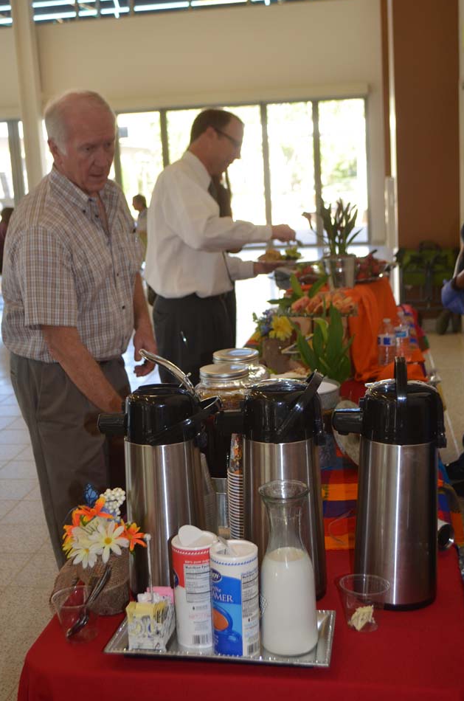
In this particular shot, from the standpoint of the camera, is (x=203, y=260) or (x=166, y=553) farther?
(x=203, y=260)

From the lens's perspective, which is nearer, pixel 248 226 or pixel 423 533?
pixel 423 533

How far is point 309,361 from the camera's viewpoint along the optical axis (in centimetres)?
239

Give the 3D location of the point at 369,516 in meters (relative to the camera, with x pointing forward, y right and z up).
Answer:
(1.19, 0.21, -0.25)

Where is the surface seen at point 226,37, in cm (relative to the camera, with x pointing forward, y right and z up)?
(1381, -9, 558)

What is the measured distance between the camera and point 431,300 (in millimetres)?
7250

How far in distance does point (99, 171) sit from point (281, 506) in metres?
1.27

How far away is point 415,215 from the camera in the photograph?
7.32m

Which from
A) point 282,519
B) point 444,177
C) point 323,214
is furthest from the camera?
point 444,177

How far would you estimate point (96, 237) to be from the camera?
6.73 ft

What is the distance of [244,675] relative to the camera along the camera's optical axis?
3.39 ft

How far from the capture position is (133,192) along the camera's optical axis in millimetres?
15372

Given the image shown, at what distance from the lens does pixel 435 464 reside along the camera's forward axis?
117 cm

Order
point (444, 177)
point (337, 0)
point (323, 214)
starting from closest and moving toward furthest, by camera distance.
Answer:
point (323, 214), point (444, 177), point (337, 0)

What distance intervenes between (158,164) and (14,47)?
3398 mm

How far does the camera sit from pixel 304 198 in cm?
1488

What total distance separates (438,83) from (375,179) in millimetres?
7215

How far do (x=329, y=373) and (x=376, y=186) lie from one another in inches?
490

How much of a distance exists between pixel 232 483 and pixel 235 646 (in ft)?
1.11

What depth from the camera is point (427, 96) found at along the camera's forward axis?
710 centimetres

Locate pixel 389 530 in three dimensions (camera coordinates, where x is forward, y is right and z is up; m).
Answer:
(1.17, 0.24, -0.27)

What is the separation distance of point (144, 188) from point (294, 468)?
581 inches
